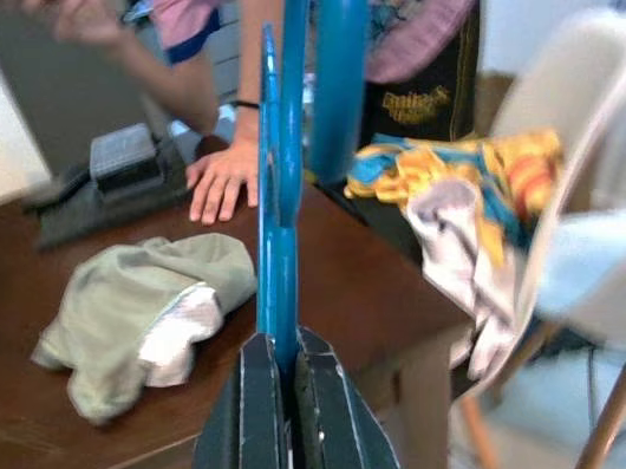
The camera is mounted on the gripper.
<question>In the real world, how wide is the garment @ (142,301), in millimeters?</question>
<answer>Just about 165 millimeters.</answer>
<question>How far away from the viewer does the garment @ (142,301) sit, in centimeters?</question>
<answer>34.1 centimeters.</answer>
